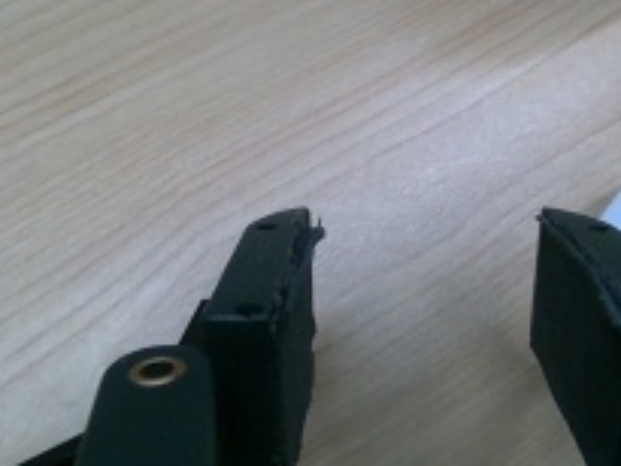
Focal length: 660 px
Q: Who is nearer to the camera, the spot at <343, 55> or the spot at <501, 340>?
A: the spot at <501, 340>
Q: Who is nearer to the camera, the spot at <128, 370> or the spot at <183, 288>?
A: the spot at <128, 370>
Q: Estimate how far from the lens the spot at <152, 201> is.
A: 13.1cm
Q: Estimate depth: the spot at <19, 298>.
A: 12.4cm
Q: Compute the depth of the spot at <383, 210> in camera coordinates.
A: 12.6cm
